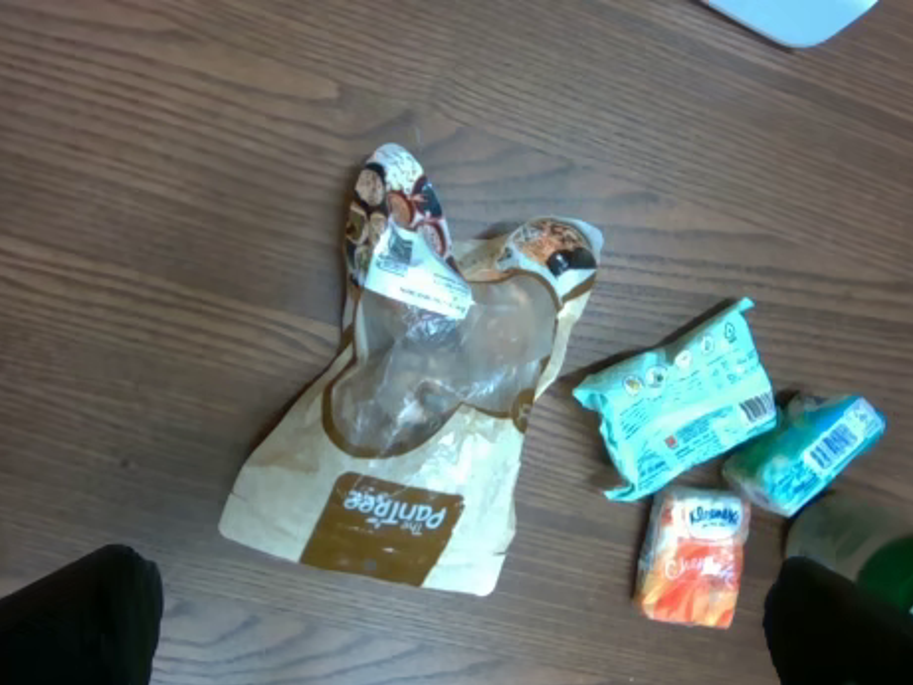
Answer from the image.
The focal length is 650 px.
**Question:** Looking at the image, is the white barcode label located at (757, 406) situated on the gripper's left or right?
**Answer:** right

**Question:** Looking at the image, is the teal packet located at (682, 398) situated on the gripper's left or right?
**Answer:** right

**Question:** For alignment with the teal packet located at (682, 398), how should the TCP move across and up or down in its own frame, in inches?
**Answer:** right 4.8 in; down 4.0 in

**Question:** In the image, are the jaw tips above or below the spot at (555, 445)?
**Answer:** below

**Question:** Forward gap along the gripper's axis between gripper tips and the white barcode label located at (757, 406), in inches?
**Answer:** ~9.6 in

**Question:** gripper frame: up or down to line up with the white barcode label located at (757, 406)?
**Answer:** down

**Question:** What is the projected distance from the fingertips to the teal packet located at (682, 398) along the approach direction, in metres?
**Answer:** ~0.236 m

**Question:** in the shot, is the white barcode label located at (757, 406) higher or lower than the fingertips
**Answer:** higher

